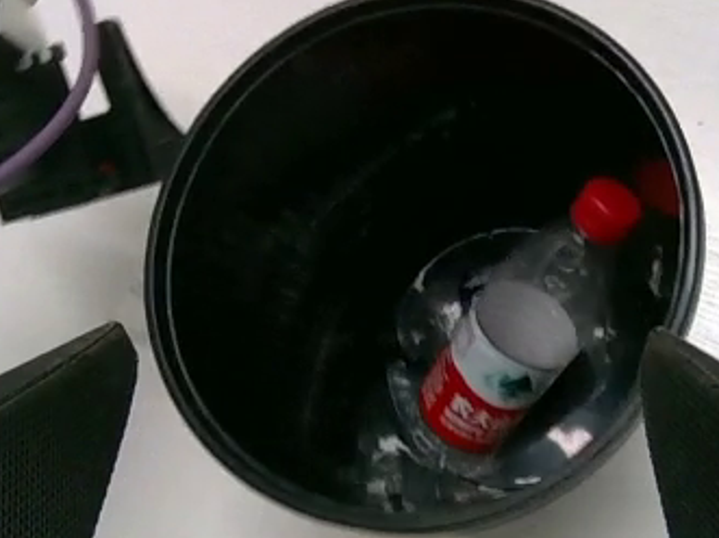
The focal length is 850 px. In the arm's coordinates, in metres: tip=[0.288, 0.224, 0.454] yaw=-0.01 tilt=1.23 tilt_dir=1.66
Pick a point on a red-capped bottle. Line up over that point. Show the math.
Red-capped bottle: at (502, 352)
Going straight down, the gripper lands at: (598, 485)
Error right in the image ~ -0.038 m
Error up in the image ~ 0.064 m
Image right, in the arm's axes = (cos(yaw), sin(yaw)) = (cos(-0.01), sin(-0.01)) = (1.000, -0.010)
Image up, in the arm's axes = (-sin(yaw), cos(yaw)) = (0.010, 1.000)
Move = error right * image right + error up * image up = -0.038 * (1.000, -0.010) + 0.064 * (0.010, 1.000) = (-0.037, 0.064) m
New position = tip + move = (0.288, 0.224) + (-0.037, 0.064) = (0.251, 0.288) m
Distance to move = sqrt((-0.037)**2 + 0.064**2) = 0.074 m
Already lined up (within 0.02 m)? 0.074 >= 0.02, so no
